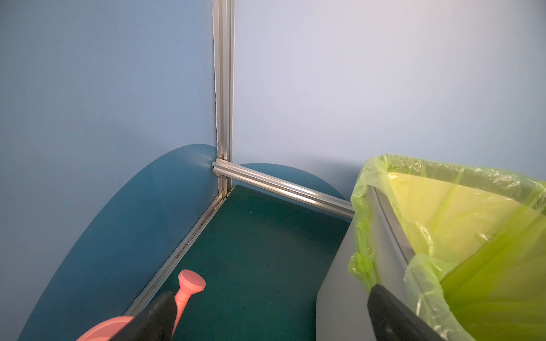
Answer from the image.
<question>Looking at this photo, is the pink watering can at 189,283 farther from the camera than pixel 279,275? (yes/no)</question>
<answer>no</answer>
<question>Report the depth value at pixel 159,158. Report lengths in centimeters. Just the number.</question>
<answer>34.7</answer>
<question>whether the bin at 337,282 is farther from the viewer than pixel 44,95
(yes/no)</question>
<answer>yes</answer>
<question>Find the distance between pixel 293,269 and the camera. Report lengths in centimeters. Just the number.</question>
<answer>43.7</answer>
